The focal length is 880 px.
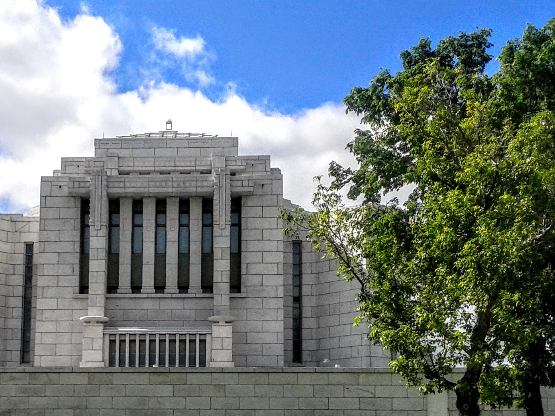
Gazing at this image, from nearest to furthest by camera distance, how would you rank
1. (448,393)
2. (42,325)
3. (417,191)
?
(417,191), (448,393), (42,325)

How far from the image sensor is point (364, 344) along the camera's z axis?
1786 inches

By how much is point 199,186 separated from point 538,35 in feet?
70.9

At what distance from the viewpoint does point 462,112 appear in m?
24.8

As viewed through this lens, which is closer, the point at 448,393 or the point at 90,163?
the point at 448,393

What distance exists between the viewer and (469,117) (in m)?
23.0

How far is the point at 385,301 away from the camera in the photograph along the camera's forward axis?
21262 millimetres

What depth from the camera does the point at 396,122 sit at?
2918cm

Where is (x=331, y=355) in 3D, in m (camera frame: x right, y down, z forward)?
(2.86, 7.85, 47.45)

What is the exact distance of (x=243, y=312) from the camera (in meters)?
45.4

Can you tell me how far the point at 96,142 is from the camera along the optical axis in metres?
49.8

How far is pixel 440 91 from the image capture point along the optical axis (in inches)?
961

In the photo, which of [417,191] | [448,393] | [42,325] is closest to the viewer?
[417,191]

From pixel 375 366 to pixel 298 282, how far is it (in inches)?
289

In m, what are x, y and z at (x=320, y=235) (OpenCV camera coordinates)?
(1.06, 0.68, 22.17)

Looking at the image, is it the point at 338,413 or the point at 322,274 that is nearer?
the point at 338,413

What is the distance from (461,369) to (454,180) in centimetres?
1422

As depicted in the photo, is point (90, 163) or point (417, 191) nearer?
point (417, 191)

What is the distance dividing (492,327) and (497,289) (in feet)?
3.05

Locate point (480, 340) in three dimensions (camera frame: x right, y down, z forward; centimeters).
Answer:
(466, 307, 2098)

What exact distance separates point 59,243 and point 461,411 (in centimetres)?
2842

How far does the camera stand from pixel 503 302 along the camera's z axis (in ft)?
66.2

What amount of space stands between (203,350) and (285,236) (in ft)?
29.8
